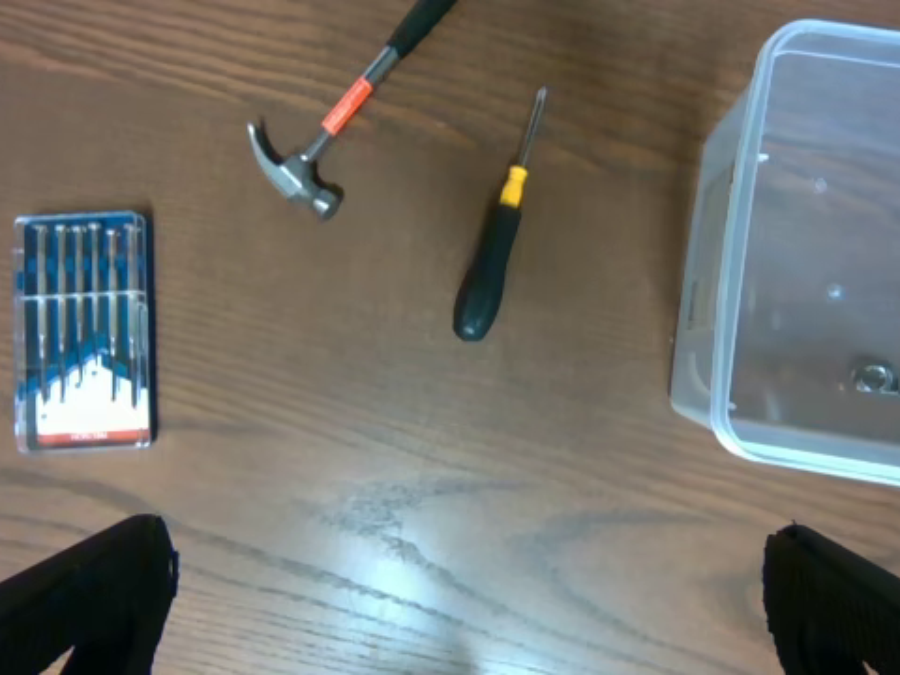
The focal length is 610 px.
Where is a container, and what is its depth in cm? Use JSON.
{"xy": [872, 334], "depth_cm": 34.0}
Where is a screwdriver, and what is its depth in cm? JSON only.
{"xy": [477, 308], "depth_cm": 33.3}
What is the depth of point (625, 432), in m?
0.339
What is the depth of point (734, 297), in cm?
24.4
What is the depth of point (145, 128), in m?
0.351
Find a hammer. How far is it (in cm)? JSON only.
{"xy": [289, 171], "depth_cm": 34.3}
